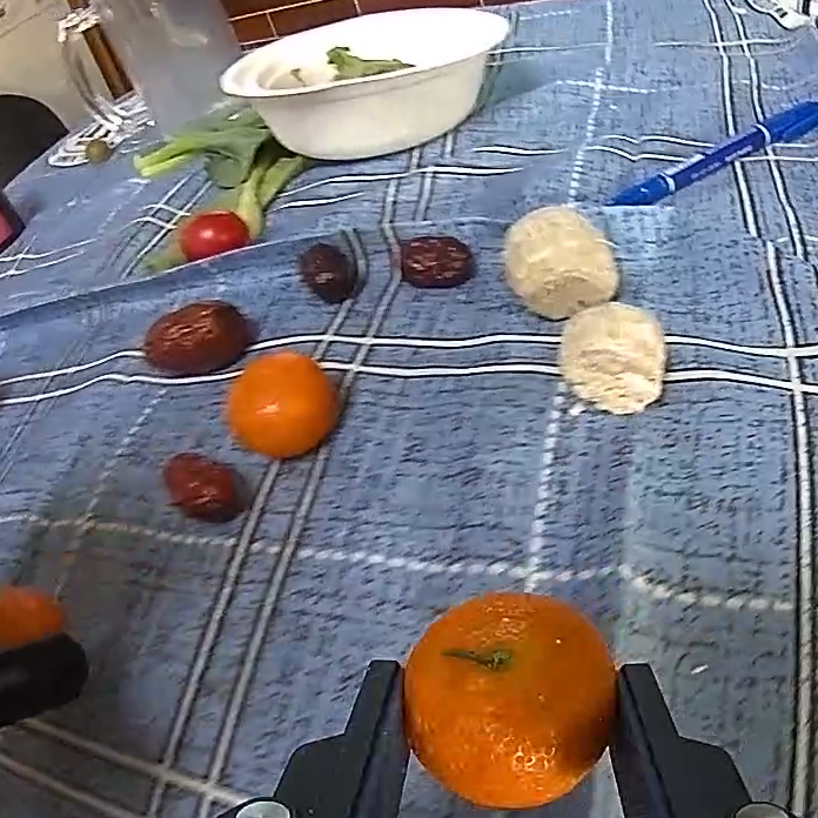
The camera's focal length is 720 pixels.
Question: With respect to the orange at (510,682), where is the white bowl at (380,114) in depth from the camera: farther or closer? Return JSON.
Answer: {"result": "farther"}

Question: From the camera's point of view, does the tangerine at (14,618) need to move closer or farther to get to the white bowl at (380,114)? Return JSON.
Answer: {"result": "farther"}

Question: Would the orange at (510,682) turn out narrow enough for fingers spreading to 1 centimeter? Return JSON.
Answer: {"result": false}

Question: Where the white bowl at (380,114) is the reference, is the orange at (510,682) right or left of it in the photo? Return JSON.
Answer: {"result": "right"}

